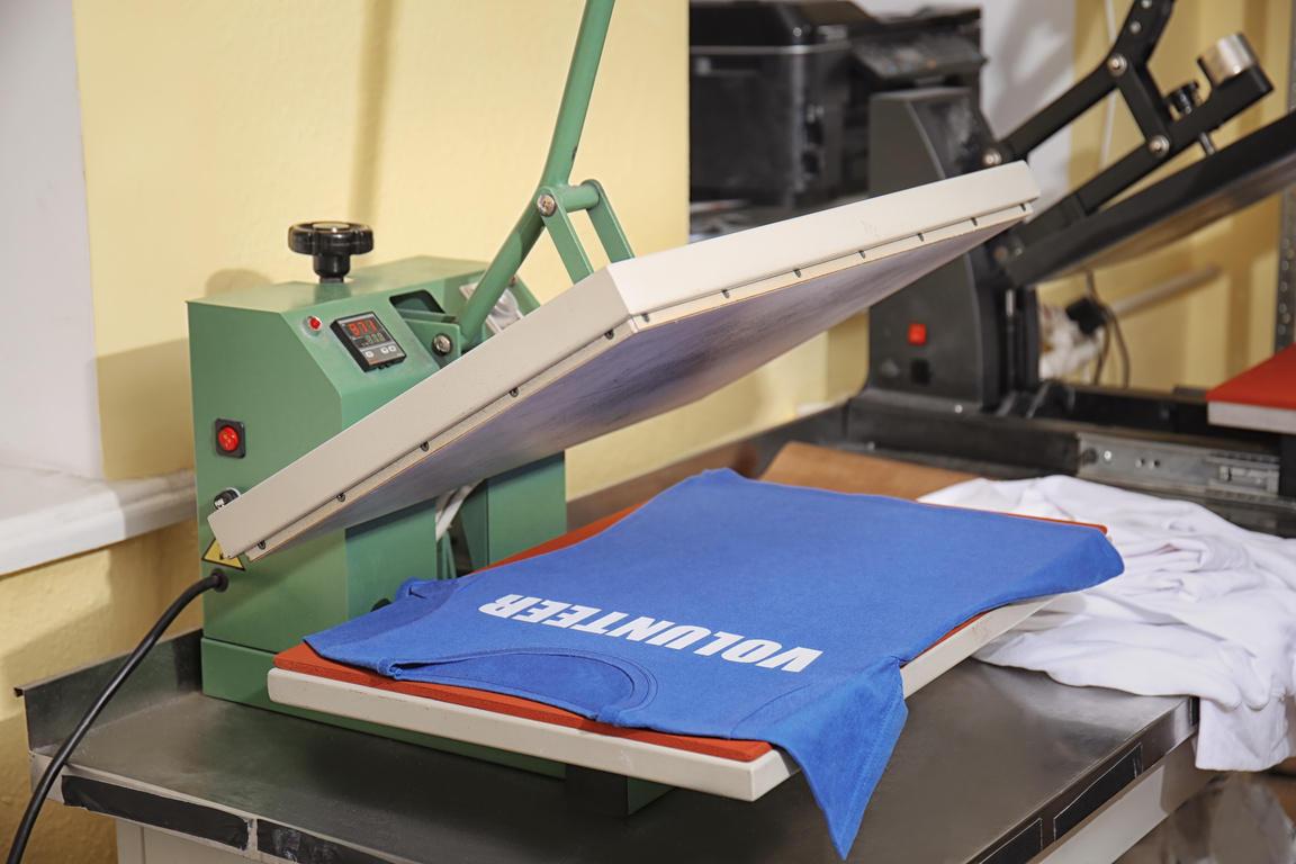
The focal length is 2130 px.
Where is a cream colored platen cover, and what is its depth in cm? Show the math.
Pixel: (623, 350)
Endpoints: (215, 531), (1025, 176)
Span in the image = sqrt((1025 - 215)**2 + (531 - 176)**2) = 884 px
Actual span ~ 58.3 cm
Distance from the camera = focal length * actual span / span in the image = 2130 * 58.3 / 884 = 140.5 cm
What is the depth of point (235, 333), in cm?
152.0
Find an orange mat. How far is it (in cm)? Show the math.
Pixel: (514, 702)
Endpoints: (275, 657), (974, 618)
Span in the image = sqrt((974 - 275)**2 + (657 - 618)**2) = 700 px
Actual span ~ 44.4 cm
Distance from the camera = focal length * actual span / span in the image = 2130 * 44.4 / 700 = 135.1 cm
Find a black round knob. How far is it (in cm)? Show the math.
Pixel: (331, 245)
Endpoints: (288, 242), (372, 248)
Span in the image = sqrt((372 - 288)**2 + (248 - 242)**2) = 84 px
Actual span ~ 6.2 cm
Distance from the camera = focal length * actual span / span in the image = 2130 * 6.2 / 84 = 157.2 cm
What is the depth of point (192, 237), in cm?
177.6
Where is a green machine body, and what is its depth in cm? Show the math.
Pixel: (302, 405)
Endpoints: (302, 712), (360, 270)
Span in the image = sqrt((360 - 302)**2 + (712 - 270)**2) = 446 px
Actual span ~ 32.4 cm
Distance from the camera = focal length * actual span / span in the image = 2130 * 32.4 / 446 = 154.7 cm
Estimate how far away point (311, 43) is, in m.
1.847
